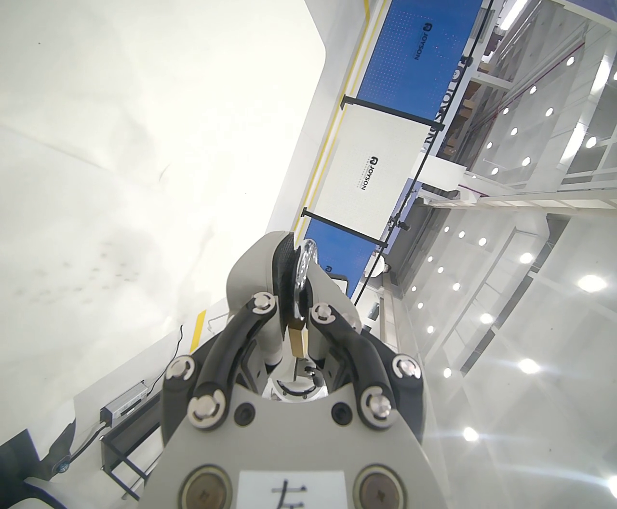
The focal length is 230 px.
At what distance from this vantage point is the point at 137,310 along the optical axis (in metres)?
0.32

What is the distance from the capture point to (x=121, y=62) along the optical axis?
6.77 inches

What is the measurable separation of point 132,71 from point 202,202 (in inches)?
7.02

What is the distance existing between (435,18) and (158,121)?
3.41 meters

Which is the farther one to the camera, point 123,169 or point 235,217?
point 235,217

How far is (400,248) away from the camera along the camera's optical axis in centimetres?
1186.6

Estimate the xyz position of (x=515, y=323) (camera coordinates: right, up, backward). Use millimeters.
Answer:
(7113, -2272, -7205)

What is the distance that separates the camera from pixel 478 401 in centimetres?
724.6

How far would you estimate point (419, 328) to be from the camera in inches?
401.43

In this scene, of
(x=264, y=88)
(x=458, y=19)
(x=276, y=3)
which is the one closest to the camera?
(x=276, y=3)

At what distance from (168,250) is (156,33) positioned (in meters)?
0.24

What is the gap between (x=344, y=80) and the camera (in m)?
2.44

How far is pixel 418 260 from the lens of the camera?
11572mm

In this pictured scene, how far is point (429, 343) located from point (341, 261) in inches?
342.90

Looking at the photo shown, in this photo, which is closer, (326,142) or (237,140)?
(237,140)

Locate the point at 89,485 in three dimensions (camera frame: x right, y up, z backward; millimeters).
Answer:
(-1417, -1553, -1330)

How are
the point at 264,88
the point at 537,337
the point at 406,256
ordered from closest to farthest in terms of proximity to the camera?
1. the point at 264,88
2. the point at 537,337
3. the point at 406,256

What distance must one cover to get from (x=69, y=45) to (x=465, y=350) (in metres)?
10.97

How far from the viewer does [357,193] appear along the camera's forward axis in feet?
9.65

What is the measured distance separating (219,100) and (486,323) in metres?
10.61

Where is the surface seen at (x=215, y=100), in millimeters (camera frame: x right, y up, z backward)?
(-105, 190, -278)

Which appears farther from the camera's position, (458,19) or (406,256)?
(406,256)

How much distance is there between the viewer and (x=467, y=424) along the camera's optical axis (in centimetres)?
718.6
